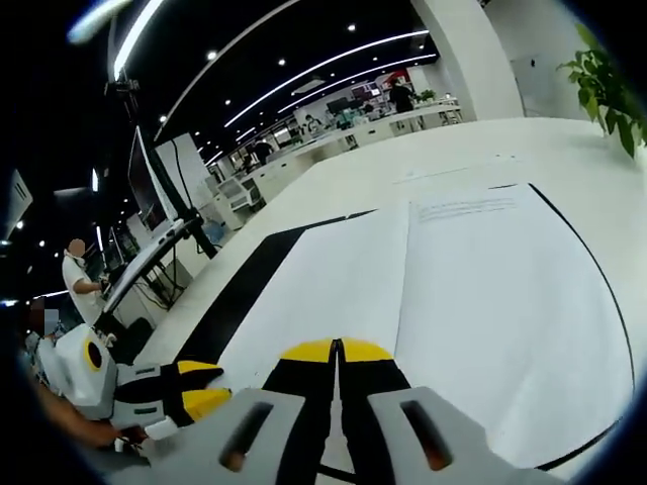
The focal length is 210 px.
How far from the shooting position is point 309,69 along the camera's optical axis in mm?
3648

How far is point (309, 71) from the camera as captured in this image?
12.184 feet

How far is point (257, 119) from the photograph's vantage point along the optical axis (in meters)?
5.00

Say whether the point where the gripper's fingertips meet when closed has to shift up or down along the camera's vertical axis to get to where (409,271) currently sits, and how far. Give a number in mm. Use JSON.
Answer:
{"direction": "up", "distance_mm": 42}

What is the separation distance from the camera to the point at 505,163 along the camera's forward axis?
0.27 meters

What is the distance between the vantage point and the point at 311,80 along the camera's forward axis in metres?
4.64

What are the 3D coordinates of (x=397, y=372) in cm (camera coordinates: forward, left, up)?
(7.0, -2.6, -4.9)

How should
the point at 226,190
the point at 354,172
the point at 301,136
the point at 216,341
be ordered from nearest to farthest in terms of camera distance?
the point at 216,341 → the point at 354,172 → the point at 226,190 → the point at 301,136

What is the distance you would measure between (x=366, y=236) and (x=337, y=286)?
80mm

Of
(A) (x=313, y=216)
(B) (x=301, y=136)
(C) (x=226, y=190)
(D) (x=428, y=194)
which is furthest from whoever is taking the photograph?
(B) (x=301, y=136)

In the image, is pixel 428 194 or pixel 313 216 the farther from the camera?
pixel 313 216

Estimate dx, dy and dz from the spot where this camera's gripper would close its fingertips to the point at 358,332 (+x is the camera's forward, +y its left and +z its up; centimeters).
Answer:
(2.5, -1.6, -0.2)

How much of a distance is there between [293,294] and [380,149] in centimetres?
69.0

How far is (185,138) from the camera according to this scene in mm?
3525

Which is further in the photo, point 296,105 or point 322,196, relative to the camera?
point 296,105

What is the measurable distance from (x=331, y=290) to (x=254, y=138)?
6117mm

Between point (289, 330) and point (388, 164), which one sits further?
point (388, 164)

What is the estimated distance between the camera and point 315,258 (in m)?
0.27

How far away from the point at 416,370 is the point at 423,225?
158 mm

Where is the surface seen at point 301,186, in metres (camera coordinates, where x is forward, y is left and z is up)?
(0.702, 0.104, 0.210)

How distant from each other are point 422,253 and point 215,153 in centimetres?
643.3

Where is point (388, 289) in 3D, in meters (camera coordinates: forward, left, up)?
(0.172, -0.047, -0.034)

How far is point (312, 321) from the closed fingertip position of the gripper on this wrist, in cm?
6.1

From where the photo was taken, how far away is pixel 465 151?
391 millimetres

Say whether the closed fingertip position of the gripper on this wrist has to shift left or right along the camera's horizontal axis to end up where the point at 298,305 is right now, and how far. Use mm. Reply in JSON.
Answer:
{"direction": "left", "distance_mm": 38}

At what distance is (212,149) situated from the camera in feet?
15.94

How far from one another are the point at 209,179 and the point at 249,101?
2.64 metres
